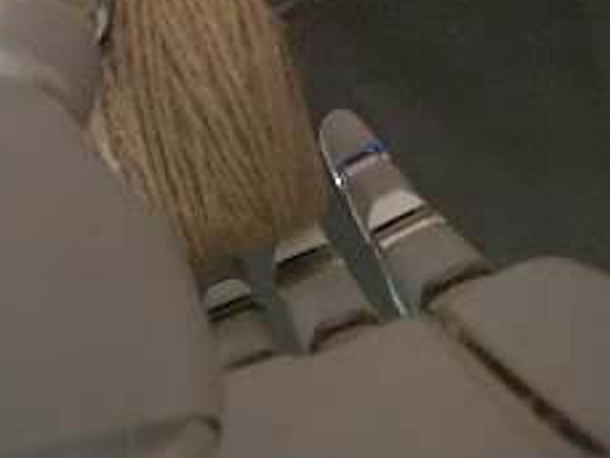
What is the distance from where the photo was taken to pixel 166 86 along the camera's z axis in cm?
11.4

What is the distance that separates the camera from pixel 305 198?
0.13 metres

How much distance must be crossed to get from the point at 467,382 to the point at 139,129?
7.4cm

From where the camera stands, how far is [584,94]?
15.21 inches

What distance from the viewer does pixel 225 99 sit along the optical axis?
11.7 cm

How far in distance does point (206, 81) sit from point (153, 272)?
0.215ft

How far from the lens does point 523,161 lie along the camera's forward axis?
41.7 centimetres

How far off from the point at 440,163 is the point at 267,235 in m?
0.35

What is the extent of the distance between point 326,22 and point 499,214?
208 millimetres

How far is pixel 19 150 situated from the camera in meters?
0.06

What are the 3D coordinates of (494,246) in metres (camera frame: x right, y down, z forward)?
(0.121, 0.010, 0.438)

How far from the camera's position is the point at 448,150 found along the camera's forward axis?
1.487ft

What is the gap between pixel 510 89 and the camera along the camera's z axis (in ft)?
1.37

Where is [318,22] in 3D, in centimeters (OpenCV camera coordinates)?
(0.7, -16.5, 52.7)

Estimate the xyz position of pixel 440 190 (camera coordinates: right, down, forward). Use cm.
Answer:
(9.2, -2.6, 46.1)

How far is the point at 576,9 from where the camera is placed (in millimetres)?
385
